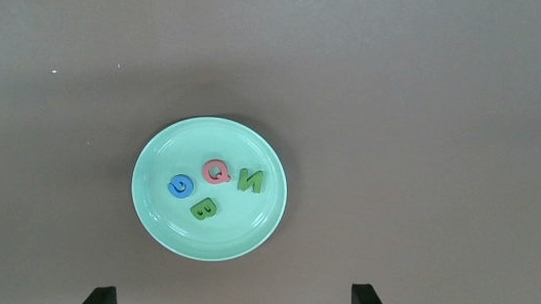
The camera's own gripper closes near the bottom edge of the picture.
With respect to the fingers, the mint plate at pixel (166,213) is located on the left.
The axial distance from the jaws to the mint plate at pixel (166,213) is thirty-seven centimetres.
